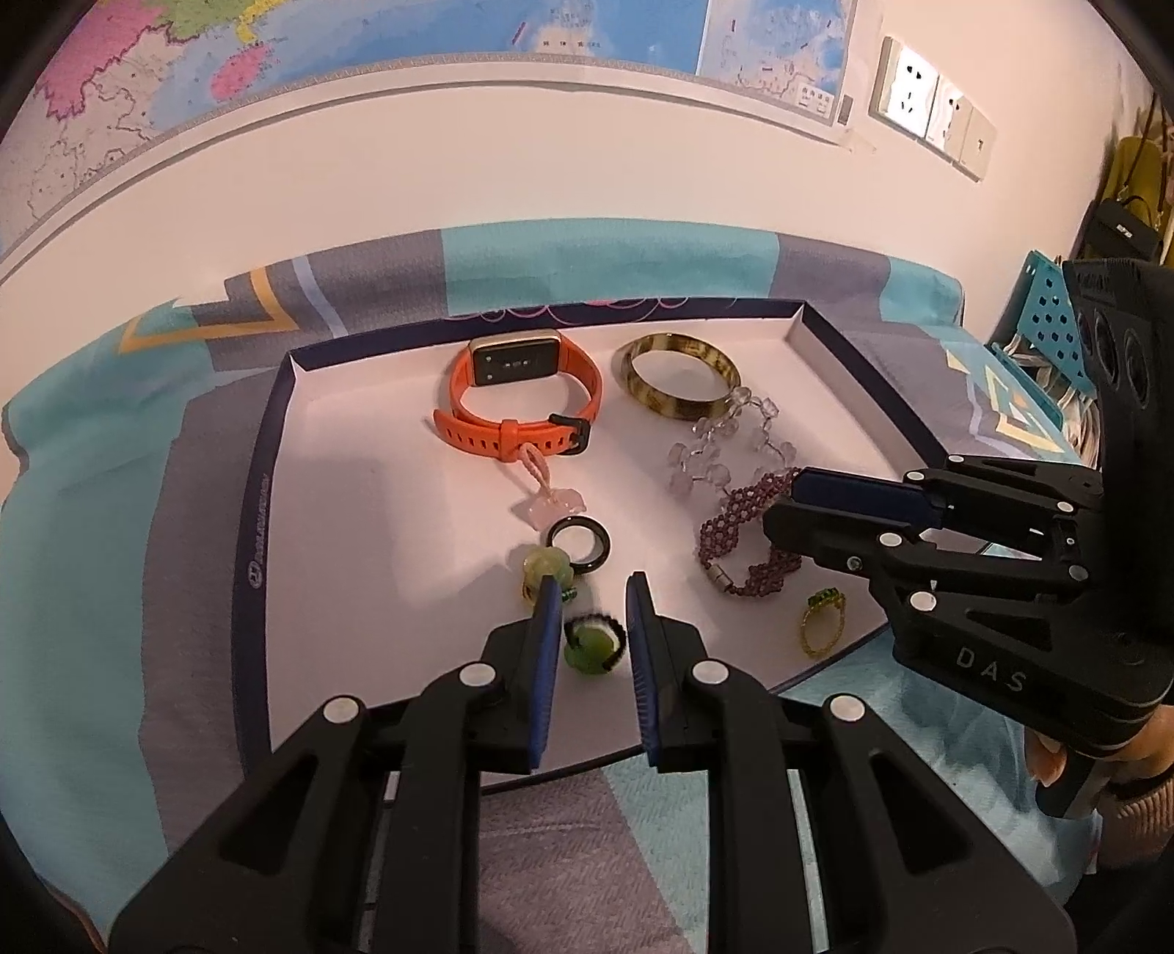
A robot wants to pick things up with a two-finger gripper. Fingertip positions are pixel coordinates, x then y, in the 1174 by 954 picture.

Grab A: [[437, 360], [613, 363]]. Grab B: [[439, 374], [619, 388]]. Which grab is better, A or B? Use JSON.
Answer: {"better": "B", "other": "slips"}

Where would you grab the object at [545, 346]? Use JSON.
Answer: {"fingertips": [[427, 401], [622, 402]]}

